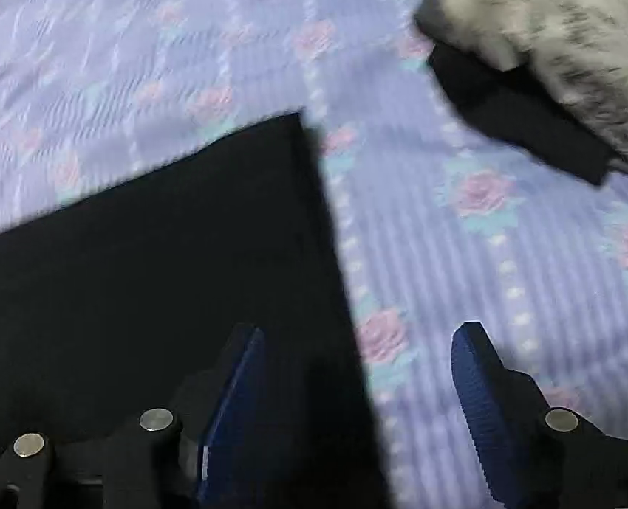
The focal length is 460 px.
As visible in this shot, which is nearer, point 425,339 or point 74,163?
point 425,339

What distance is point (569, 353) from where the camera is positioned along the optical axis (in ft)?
0.426

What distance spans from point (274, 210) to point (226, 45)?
0.129 metres

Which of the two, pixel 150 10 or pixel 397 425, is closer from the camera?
pixel 397 425

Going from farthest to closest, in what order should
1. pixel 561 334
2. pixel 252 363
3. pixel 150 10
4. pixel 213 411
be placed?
pixel 150 10
pixel 561 334
pixel 252 363
pixel 213 411

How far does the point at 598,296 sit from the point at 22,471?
0.539ft

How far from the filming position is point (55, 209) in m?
0.223

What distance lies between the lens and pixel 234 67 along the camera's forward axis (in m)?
0.229

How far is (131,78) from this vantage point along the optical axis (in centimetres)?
26.1

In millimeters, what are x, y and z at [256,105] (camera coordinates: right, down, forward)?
(-28, -69, 204)

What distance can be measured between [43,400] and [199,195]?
12.0cm

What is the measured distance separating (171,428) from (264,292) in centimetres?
8.8

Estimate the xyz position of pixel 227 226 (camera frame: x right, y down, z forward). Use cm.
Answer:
(-3.4, -1.1, 17.9)

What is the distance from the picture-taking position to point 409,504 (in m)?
0.123

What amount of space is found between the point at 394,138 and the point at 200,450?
14.3cm

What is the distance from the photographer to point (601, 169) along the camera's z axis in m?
0.144

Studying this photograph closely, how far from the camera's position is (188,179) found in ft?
0.645

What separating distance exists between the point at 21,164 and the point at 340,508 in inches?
11.26

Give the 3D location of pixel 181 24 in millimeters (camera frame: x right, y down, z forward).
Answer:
(-94, -154, 273)

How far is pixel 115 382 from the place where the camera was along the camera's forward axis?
16.5 cm

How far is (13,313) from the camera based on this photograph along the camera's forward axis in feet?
0.661

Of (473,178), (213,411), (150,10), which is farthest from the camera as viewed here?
(150,10)

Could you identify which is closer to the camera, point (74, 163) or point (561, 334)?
point (561, 334)
